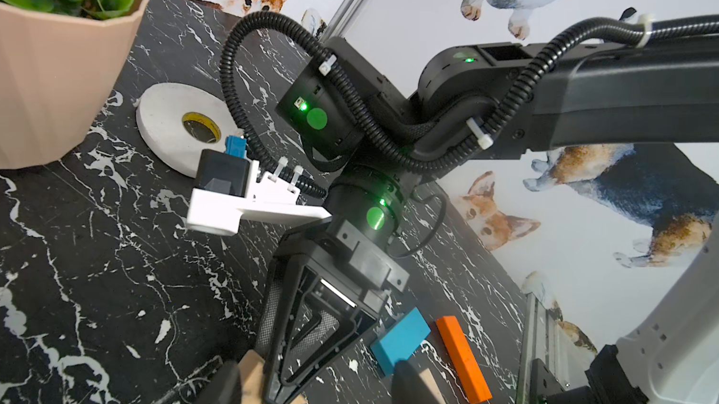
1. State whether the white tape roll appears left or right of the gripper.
Left
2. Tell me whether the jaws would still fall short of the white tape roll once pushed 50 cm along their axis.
Nope
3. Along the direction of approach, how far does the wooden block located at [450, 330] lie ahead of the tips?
Roughly 21.4 cm
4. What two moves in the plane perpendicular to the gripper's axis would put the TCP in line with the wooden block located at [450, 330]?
15.9 cm right; 22.2 cm down
